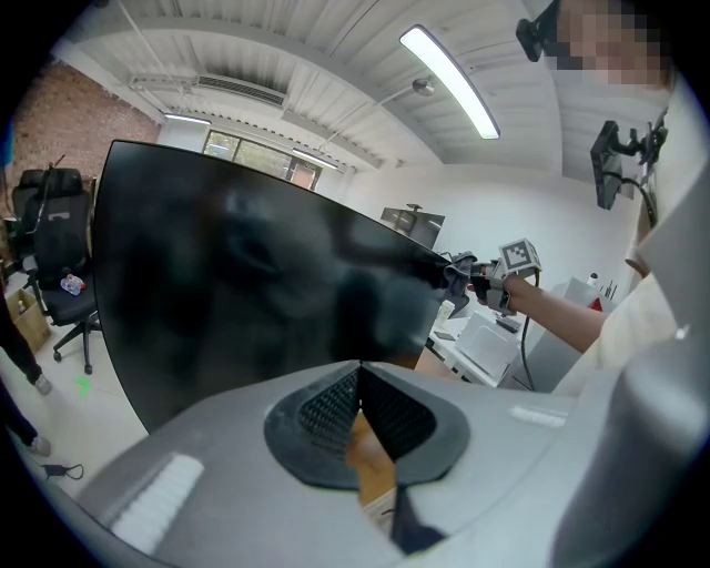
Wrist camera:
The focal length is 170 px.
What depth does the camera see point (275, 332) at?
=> Roughly 180 mm from the viewpoint.
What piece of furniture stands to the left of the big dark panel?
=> A black office chair on wheels
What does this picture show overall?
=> A fisheye view from a gripper in a white-ceilinged workspace, with a large dark glossy panel in front and a person's outstretched arm wearing a hand-mounted device with a marker cube.
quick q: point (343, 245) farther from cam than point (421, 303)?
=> no
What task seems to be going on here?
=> Someone wearing hand-mounted gear seems to be handling or demonstrating something near a large dark panel.
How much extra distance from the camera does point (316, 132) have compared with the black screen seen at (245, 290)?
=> I'd say 2482 mm.
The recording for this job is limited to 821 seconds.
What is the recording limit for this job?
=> 821 seconds
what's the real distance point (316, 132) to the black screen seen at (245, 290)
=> My estimate is 3922 mm.
